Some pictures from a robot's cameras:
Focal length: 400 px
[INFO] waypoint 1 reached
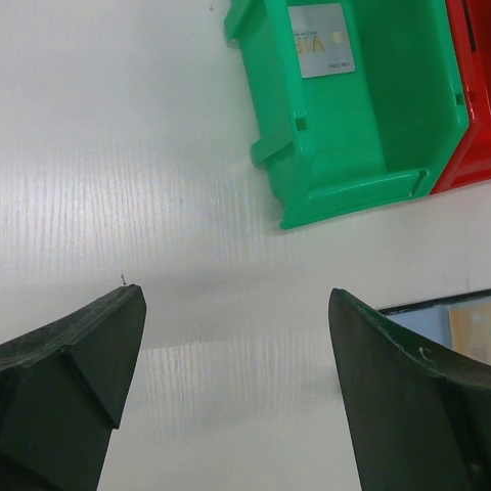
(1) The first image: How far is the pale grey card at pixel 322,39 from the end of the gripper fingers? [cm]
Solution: 24.3 centimetres.
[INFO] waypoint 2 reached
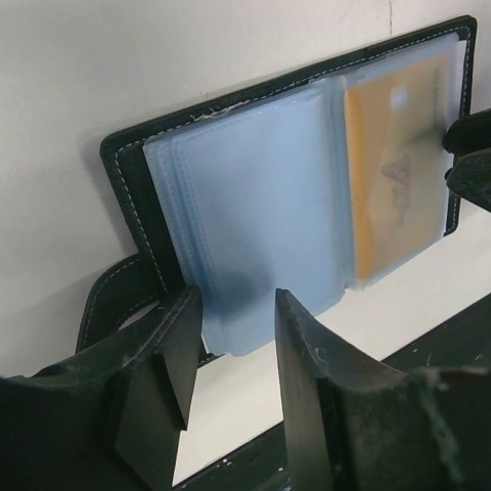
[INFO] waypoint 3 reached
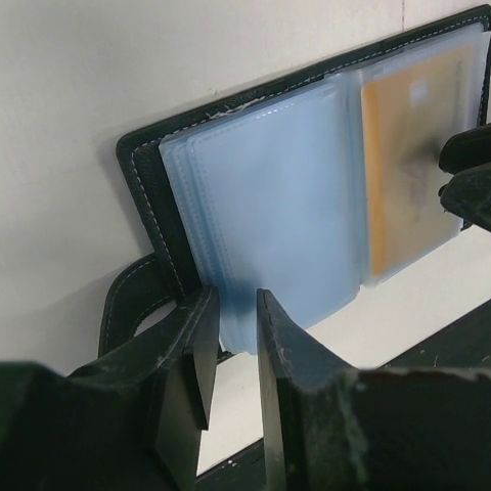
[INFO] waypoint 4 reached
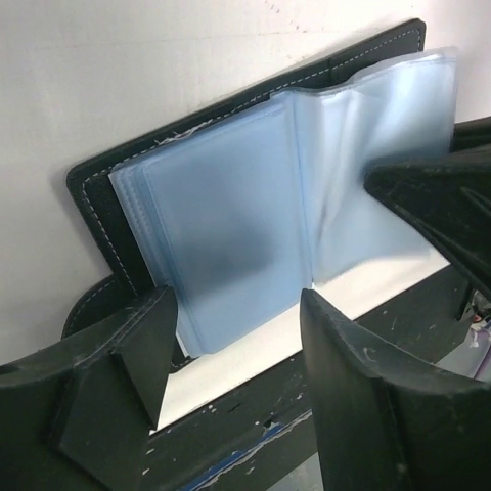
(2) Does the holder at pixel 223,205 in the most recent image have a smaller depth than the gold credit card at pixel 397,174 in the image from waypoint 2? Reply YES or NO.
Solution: YES.
